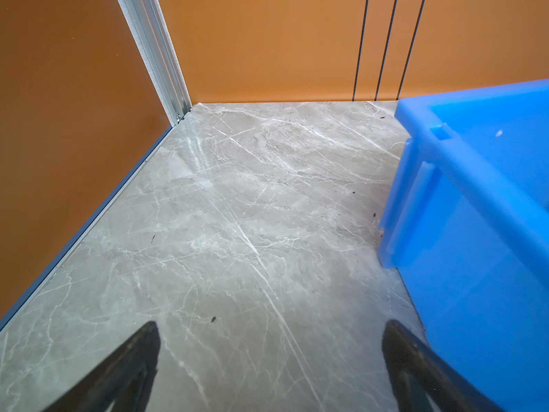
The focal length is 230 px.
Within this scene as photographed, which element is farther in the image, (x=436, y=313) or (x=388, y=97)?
(x=388, y=97)

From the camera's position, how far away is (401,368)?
3.35 inches

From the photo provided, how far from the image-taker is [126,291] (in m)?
0.20

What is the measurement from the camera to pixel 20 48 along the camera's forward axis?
9.04 inches

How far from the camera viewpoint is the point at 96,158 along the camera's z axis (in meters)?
0.32

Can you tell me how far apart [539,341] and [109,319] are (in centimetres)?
24.8

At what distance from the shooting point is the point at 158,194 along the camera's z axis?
27.8 cm

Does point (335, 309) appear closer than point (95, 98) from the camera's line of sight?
Yes

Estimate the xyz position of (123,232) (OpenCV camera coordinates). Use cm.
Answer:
(-15.9, 2.6, 24.3)

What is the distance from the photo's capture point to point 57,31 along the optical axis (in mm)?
263

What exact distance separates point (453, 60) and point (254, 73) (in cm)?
32.1

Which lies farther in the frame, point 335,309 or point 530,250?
point 335,309

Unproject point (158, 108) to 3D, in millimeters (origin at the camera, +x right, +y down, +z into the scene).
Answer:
(-222, -174, 439)

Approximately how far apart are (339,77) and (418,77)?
127 millimetres

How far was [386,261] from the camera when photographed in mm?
179

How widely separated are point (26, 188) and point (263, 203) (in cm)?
24.7

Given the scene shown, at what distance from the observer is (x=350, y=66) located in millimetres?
387
